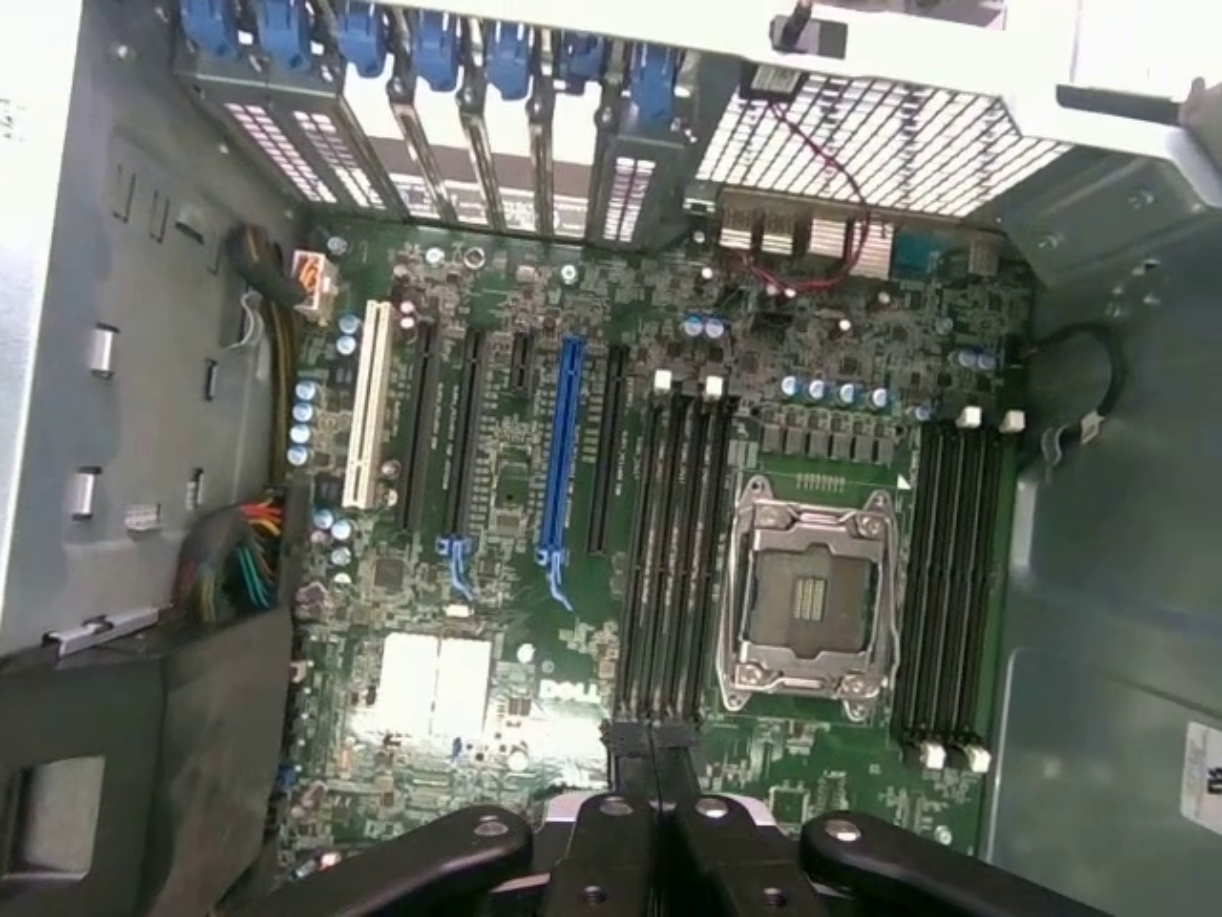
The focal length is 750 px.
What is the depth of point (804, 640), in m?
0.330
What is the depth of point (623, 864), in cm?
8.5
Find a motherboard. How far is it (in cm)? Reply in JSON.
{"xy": [617, 482], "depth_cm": 32.7}
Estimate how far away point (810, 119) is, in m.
0.225
